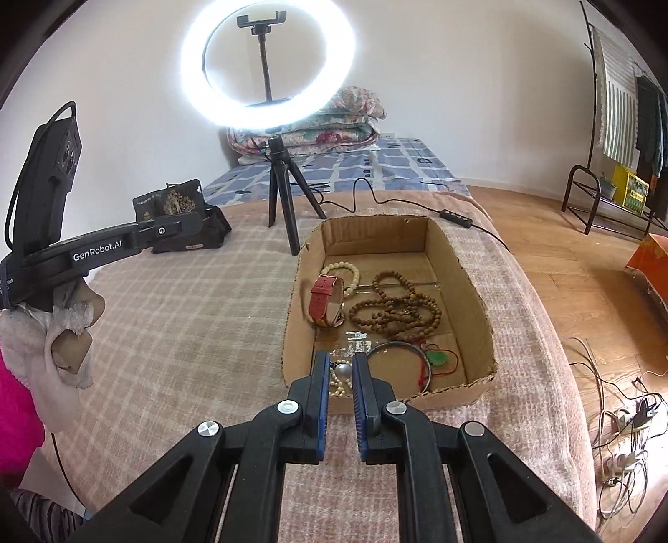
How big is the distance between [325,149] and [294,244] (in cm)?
87.0

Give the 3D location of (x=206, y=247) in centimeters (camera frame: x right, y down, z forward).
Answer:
(-26.6, -9.0, 47.9)

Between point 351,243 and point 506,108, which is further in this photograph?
point 506,108

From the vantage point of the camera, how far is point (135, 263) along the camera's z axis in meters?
0.490

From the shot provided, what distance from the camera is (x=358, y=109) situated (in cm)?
89.9

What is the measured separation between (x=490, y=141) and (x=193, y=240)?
178.2 cm

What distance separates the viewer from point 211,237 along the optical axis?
46.3 centimetres

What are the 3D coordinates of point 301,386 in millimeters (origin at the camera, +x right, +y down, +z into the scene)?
(-13, 35, 89)

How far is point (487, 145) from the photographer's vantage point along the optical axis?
1.292 meters

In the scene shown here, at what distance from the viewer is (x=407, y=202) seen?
1.727ft

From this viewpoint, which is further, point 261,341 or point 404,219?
point 404,219

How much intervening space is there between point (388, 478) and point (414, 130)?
172.0 centimetres

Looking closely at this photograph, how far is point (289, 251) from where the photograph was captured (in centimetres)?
43.4

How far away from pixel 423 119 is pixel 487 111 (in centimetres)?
45.7

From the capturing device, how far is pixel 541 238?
38.52 inches

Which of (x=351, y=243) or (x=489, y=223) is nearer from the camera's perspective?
(x=351, y=243)

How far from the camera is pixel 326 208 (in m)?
0.545

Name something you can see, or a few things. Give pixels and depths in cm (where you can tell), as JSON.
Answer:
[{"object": "pale bead bracelet", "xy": [349, 272]}, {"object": "red-strapped watch", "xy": [324, 299], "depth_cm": 25.6}, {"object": "thin hoop", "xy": [401, 359]}, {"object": "pink checked blanket", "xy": [188, 334], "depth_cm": 30.5}, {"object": "shallow cardboard box", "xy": [451, 284], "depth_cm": 28.1}]
